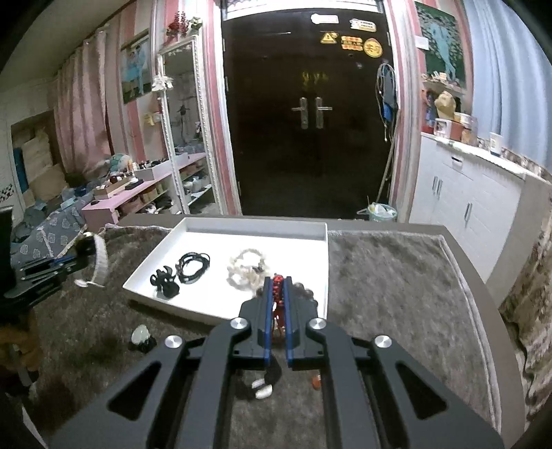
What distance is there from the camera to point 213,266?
1.233 ft

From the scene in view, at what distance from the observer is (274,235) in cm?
44.6

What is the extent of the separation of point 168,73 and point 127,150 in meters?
0.879

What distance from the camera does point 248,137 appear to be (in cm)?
174.1

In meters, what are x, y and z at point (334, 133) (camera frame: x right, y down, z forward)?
(0.478, -0.767, 1.579)

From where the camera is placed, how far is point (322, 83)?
138.6cm

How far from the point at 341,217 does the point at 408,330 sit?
180.0cm

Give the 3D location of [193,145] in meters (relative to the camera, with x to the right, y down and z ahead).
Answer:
(-0.890, -0.876, 2.045)

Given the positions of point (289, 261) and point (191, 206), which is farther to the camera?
point (191, 206)

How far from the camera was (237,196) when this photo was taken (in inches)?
78.89

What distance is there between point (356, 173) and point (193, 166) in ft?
5.360

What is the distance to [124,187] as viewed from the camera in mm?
1296

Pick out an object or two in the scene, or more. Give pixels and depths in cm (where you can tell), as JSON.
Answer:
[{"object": "dark double door", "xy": [311, 114], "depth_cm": 153.9}, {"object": "tall framed mirror", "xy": [188, 131]}, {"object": "dark bead bracelet", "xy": [309, 294]}]

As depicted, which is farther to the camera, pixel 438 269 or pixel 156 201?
pixel 156 201

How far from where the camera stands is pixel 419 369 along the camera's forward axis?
47 mm

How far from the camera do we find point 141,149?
1611 mm

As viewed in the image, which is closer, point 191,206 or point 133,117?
point 133,117

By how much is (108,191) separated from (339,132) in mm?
1856
